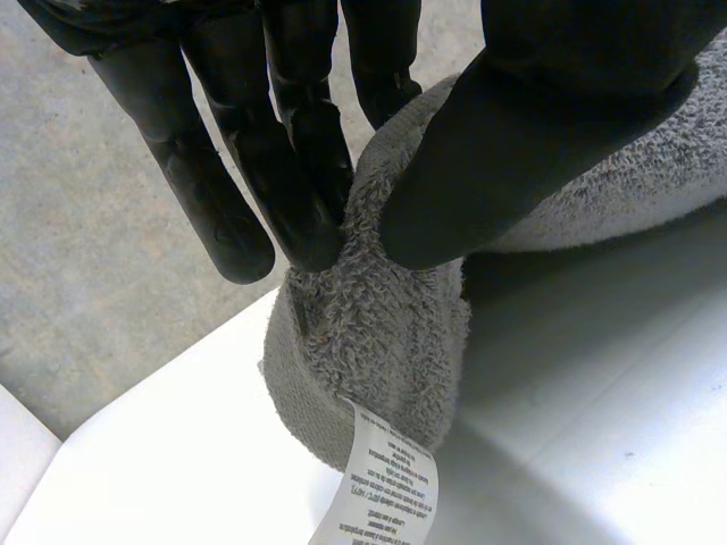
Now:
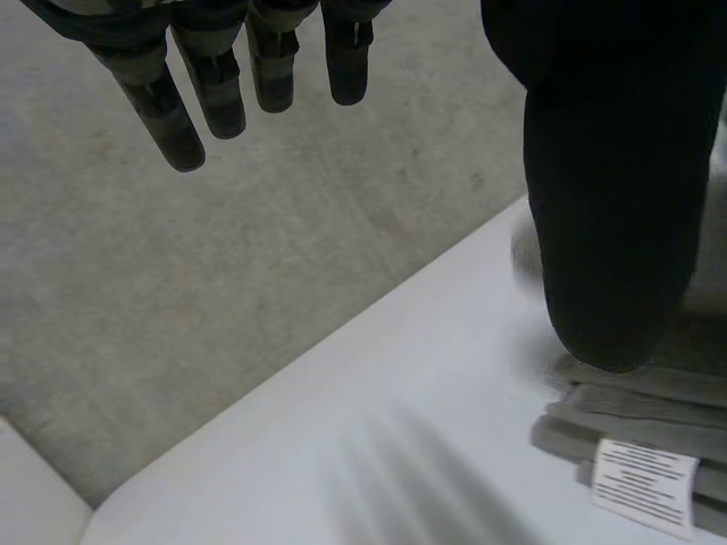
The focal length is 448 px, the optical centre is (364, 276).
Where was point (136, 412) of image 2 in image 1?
[105, 341]
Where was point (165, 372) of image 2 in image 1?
[135, 300]
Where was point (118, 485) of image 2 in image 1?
[88, 416]
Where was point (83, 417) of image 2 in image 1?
[47, 345]
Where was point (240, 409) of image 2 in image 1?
[215, 337]
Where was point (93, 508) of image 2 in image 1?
[61, 440]
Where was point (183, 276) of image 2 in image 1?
[152, 198]
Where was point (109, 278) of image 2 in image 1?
[72, 197]
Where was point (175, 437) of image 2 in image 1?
[147, 368]
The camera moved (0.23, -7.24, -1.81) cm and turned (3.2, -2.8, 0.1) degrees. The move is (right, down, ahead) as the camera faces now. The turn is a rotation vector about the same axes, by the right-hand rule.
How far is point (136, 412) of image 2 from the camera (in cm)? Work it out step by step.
Same point in image 1: (105, 341)
Lens distortion: small
With the camera's turn undone = (105, 341) rotated by (-3.2, 2.8, -0.1) degrees = (131, 365)
Shift in y = 365 − 412 = -47 px
Pixels from centre = 365 − 276 = 89 px
Depth = (focal length × move down − pixels from centre × move ahead) ÷ shift = (448 × (-7.24) − 89 × (-1.81)) ÷ (-47) = (-3243.52 − (-161.09)) ÷ (-47) = -3082.43 ÷ (-47) = 65.6 cm
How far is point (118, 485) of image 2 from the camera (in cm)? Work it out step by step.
Same point in image 1: (88, 416)
Lens distortion: small
With the camera's turn undone = (88, 416) rotated by (-3.2, 2.8, -0.1) degrees = (113, 440)
Shift in y = 440 − 485 = -45 px
Pixels from centre = 440 − 276 = 164 px
Depth = (focal length × move down − pixels from centre × move ahead) ÷ shift = (448 × (-7.24) − 164 × (-1.81)) ÷ (-45) = (-3243.52 − (-296.84)) ÷ (-45) = -2946.68 ÷ (-45) = 65.5 cm
